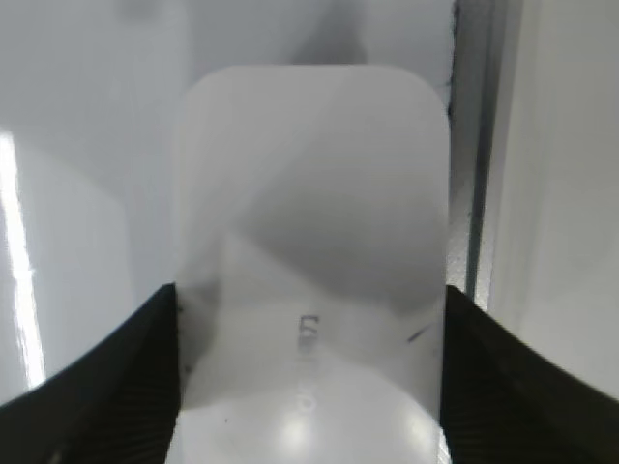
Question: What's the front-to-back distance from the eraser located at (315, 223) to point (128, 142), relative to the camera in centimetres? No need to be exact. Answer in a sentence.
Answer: My estimate is 5 cm.

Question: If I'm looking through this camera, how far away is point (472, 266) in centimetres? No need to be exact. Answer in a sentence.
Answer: The camera is 16 cm from point (472, 266).

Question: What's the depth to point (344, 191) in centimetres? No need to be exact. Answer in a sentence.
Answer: I'd estimate 10 cm.

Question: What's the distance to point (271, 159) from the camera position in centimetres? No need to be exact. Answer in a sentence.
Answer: Point (271, 159) sits about 10 cm away.

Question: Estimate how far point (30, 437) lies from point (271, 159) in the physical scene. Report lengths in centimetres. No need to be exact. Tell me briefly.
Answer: Best guess: 6 cm.

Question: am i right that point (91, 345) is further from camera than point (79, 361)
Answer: Yes.

